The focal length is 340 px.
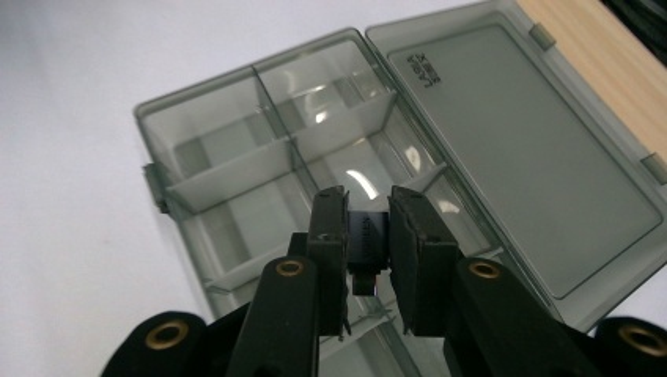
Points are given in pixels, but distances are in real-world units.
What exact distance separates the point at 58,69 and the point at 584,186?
348 millimetres

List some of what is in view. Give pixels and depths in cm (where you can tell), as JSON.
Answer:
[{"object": "smoky translucent organizer box", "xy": [235, 157]}, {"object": "wooden strip", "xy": [598, 63], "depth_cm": 27.0}]

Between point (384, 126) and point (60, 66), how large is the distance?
0.218 metres

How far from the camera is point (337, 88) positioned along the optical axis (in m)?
0.229

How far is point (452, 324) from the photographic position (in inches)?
2.71

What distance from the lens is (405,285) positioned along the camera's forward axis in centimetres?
7.9

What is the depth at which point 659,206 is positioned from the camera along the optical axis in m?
0.208

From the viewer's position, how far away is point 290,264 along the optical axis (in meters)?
0.070

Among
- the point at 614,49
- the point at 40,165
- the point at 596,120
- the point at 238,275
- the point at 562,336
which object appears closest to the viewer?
the point at 562,336

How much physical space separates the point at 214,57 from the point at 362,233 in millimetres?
199

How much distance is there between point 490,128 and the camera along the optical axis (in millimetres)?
223

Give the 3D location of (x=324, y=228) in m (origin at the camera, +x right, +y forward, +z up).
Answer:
(-0.002, 0.078, -0.009)

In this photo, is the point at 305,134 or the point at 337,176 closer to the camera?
the point at 305,134

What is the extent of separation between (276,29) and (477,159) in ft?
0.545

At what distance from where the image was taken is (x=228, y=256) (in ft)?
0.622

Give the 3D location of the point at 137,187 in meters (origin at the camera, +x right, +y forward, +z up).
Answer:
(-0.115, 0.201, 0.000)

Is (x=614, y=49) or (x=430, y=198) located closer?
(x=430, y=198)

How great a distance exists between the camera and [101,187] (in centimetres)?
20.0
